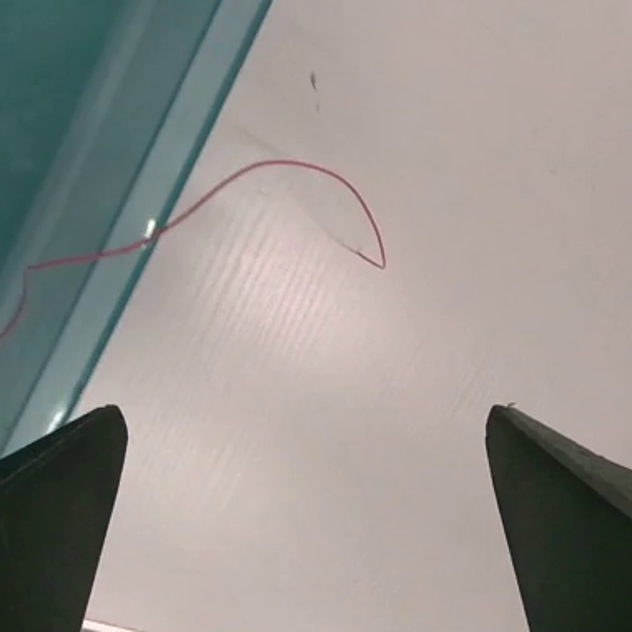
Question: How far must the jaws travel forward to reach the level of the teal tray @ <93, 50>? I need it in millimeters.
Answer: Something like 162 millimeters.

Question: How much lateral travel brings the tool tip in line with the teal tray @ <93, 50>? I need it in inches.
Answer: 3.2 inches left to line up with the teal tray @ <93, 50>.

